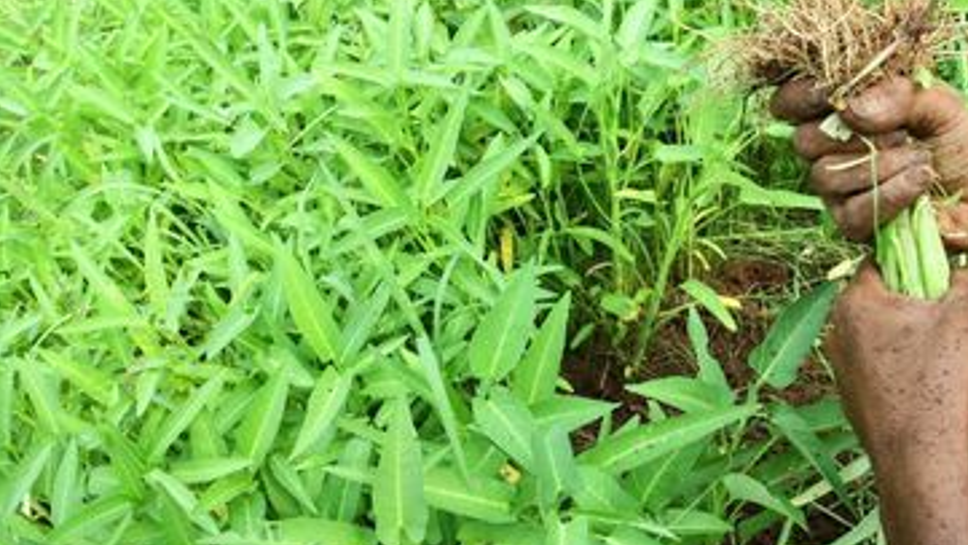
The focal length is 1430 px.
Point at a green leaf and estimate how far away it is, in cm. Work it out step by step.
Pixel: (660, 438)
Opposite edges: (580, 463), (749, 412)
Apparent size = √((749 − 580)² + (463 − 412)²) = 177 px
Physical size ≈ 8.2 cm
Depth = focal length × physical size / apparent size = 1430 × 8.2 / 177 = 66.2 cm
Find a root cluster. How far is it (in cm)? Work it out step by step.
Pixel: (845, 28)
Opposite edges: (730, 49), (947, 12)
Apparent size = √((947 − 730)² + (49 − 12)²) = 220 px
Physical size ≈ 10.4 cm
Depth = focal length × physical size / apparent size = 1430 × 10.4 / 220 = 67.6 cm
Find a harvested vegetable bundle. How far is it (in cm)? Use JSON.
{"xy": [913, 237], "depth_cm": 67.1}
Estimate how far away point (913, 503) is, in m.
0.598
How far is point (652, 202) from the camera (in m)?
0.942
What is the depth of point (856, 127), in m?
0.662
